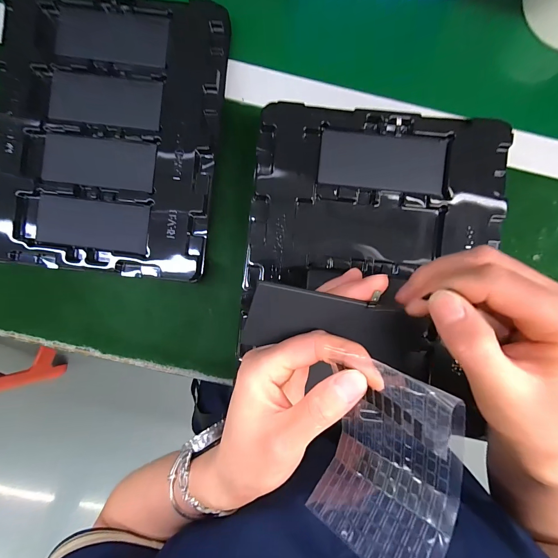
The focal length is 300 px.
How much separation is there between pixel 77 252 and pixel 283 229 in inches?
8.14

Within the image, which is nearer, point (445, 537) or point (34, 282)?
point (445, 537)

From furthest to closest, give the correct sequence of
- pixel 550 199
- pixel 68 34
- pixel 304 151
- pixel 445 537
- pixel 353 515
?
1. pixel 550 199
2. pixel 68 34
3. pixel 304 151
4. pixel 353 515
5. pixel 445 537

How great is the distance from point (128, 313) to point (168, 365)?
0.231ft

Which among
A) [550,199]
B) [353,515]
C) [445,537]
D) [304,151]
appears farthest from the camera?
[550,199]

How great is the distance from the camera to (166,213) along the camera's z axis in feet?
0.960

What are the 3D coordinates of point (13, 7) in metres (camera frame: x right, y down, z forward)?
(-0.260, -0.265, 0.285)

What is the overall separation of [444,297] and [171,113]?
11.48 inches

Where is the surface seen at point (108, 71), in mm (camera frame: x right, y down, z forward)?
(-170, -206, 294)

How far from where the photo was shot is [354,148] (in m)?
0.271

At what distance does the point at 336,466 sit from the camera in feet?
0.594

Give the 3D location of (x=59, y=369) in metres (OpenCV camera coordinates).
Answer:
(-0.728, 0.298, 0.981)

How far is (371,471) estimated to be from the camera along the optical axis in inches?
6.75

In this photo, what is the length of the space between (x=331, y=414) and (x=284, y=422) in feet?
0.087

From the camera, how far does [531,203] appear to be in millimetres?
342

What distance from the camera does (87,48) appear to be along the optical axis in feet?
0.962

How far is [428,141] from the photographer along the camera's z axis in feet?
0.880

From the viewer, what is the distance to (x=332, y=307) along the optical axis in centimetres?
18.5

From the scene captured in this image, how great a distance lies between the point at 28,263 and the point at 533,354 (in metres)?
0.399

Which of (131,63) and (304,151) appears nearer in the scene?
(304,151)

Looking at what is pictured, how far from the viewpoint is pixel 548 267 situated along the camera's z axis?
334mm

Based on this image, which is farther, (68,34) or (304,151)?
(68,34)
